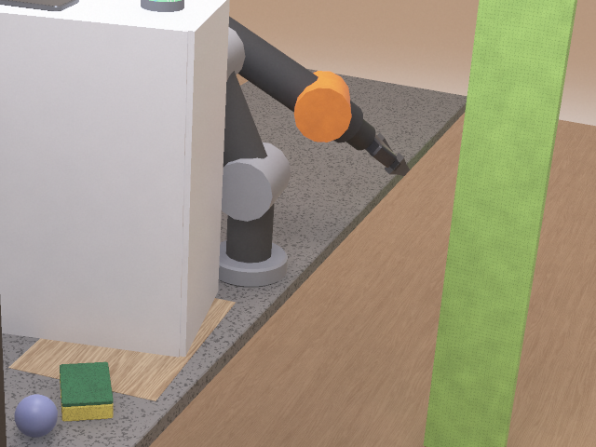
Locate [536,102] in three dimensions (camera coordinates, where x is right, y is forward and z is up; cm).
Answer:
(56.2, 274.3, 28.4)

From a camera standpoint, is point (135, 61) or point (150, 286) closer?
point (135, 61)

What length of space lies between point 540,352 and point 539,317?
9.85 inches

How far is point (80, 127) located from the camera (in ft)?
5.440

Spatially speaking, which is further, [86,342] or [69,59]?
[86,342]

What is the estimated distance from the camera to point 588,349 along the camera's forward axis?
3.768m

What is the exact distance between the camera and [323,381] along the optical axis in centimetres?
348.3

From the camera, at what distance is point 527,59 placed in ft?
8.909

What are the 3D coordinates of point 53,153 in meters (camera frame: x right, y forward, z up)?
(-0.353, 1.680, 0.101)

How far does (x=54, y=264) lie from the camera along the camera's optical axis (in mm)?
1751

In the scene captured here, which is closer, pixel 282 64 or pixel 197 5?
pixel 197 5

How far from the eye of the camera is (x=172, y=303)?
5.725 feet

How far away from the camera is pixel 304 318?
384.5cm

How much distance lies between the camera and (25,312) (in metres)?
1.792

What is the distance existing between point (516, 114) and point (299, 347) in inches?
47.88

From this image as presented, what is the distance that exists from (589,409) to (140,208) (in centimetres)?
212.9

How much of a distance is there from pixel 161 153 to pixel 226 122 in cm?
30.0
